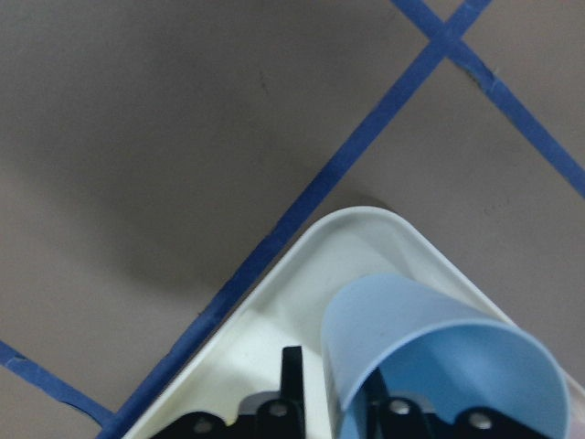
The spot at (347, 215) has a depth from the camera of 20.1 centimeters.
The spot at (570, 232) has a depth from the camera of 22.1 centimeters.
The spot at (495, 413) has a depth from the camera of 10.7 centimeters.
